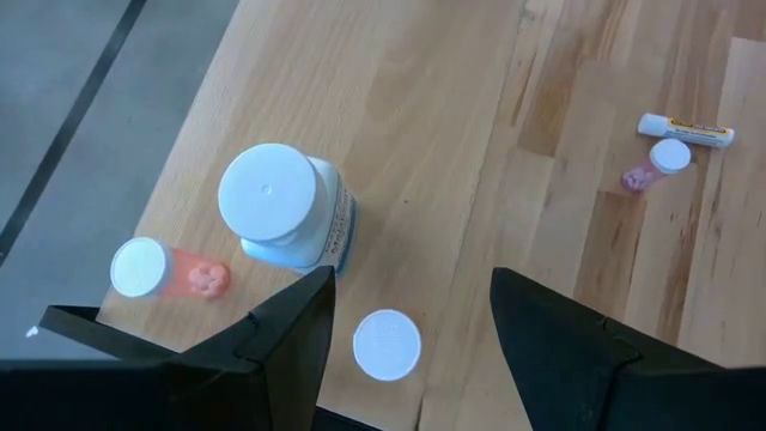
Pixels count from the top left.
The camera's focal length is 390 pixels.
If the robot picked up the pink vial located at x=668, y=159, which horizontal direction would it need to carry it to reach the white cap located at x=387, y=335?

left

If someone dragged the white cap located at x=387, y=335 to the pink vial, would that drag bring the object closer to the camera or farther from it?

farther

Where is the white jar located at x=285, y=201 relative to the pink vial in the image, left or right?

left

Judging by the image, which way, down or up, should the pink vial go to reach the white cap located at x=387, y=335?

down

